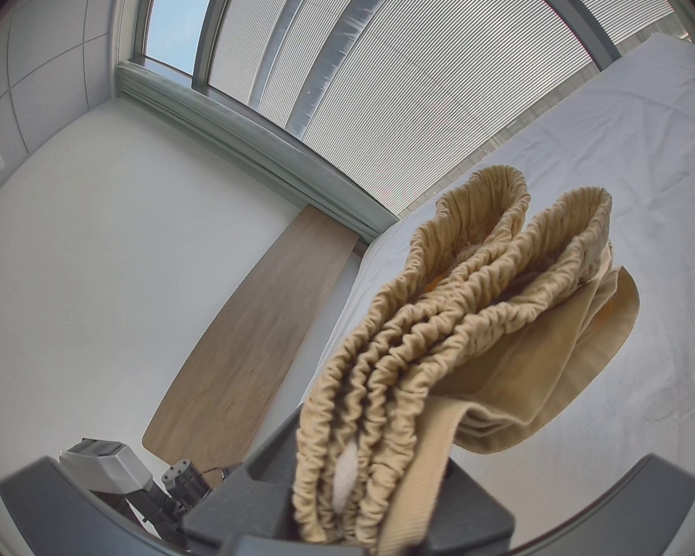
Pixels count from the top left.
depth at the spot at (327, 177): 115 centimeters.
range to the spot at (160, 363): 70 centimeters.
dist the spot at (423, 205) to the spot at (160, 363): 141 centimeters.
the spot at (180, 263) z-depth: 90 centimeters.
